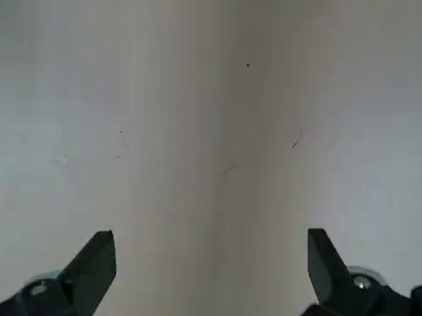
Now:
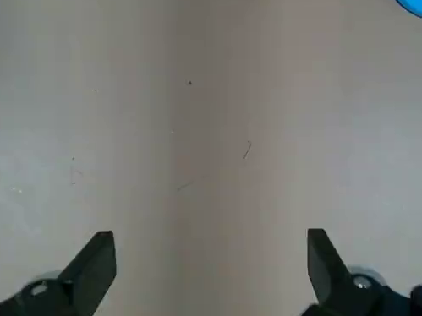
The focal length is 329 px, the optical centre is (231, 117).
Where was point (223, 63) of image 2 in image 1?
[282, 49]
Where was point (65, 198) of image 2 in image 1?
[109, 173]
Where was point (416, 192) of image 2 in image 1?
out of view
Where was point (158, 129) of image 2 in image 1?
[210, 110]
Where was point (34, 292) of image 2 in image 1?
on the gripper
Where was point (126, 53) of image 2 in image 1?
[185, 30]
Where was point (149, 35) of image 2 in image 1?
[210, 14]
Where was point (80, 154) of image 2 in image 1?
[129, 128]
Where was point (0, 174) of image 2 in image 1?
[45, 142]
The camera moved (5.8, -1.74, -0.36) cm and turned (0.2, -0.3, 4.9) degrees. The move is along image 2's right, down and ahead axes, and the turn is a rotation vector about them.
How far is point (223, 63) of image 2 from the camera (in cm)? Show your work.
Match in image 1: (282, 49)
Lens distortion: small
With the camera's turn undone = (282, 49) rotated by (-0.2, 0.3, -4.9) degrees = (278, 46)
Disparity in x = 278 - 223 = 55 px
Pixels from centre = 278 - 231 = 47 px
Depth = (focal length * move right - pixels from centre * move ahead) / disparity = (329 * 5.8 - 47 * (-0.36)) / 55 = (1908.2 - (-16.92)) / 55 = 1925.12 / 55 = 35.0 cm
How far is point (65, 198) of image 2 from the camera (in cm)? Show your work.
Match in image 1: (109, 173)
Lens distortion: small
With the camera's turn undone = (109, 173) rotated by (-0.2, 0.3, -4.9) degrees = (116, 184)
Disparity in x = 116 - 65 = 51 px
Pixels from centre = 116 - 231 = -115 px
Depth = (focal length * move right - pixels from centre * move ahead) / disparity = (329 * 5.8 - (-115) * (-0.36)) / 51 = (1908.2 - 41.4) / 51 = 1866.8 / 51 = 36.6 cm
